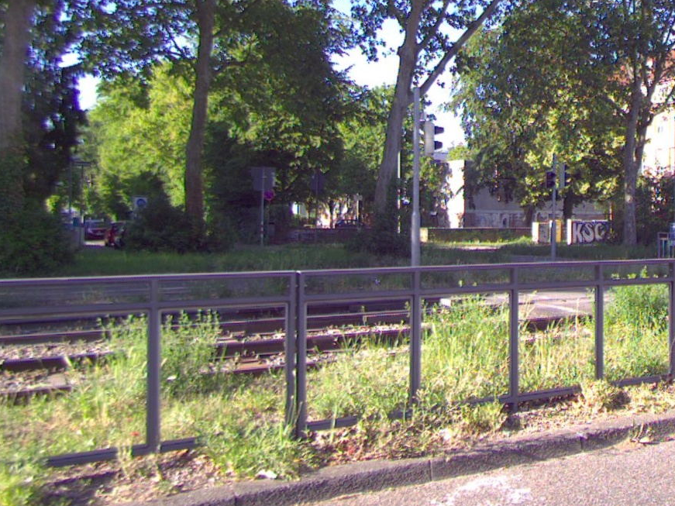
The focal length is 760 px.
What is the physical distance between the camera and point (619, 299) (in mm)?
6689

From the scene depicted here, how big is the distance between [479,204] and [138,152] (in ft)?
99.1

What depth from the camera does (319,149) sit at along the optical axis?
44.2 m

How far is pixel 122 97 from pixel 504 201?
3416 centimetres

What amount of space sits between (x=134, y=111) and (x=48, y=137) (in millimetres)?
12167

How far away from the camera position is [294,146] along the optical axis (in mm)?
42136

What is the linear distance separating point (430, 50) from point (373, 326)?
53.8 feet

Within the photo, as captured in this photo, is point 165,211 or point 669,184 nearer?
point 165,211

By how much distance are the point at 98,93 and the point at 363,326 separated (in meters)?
68.6

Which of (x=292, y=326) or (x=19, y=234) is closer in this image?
(x=292, y=326)

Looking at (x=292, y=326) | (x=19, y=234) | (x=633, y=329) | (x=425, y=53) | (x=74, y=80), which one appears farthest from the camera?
(x=74, y=80)

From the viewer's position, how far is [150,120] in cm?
5814

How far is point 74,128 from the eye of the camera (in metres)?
47.7

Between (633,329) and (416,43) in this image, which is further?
(416,43)

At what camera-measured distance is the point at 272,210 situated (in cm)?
4009

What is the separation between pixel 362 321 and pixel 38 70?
40.1 metres

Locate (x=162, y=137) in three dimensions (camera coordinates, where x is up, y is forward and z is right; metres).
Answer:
(7.95, 57.29, -11.98)

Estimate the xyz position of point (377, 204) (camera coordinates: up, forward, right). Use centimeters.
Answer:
(138, 2291, 122)

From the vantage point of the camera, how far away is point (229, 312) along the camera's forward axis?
10482 millimetres

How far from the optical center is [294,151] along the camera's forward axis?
44.4 meters

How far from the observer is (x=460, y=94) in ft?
188

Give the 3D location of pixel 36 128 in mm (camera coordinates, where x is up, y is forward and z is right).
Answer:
(6671, 45723, -16001)

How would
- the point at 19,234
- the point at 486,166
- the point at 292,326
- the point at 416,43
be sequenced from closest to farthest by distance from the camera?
1. the point at 292,326
2. the point at 19,234
3. the point at 416,43
4. the point at 486,166
